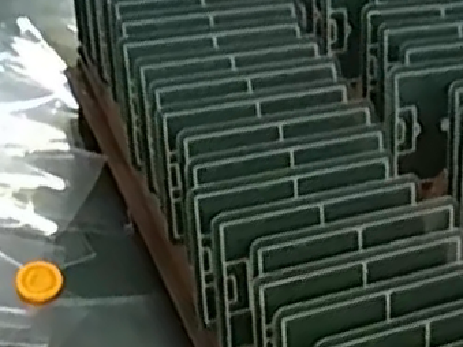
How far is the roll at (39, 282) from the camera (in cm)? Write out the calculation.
Endpoints: (14, 282), (64, 282)
True span ≈ 2.3 cm
Span in the image = 64 − 14 = 50 px
Focal length ≈ 880 px
Distance = focal length × true span ÷ span in the image = 880 × 2.3 ÷ 50 = 40.5 cm
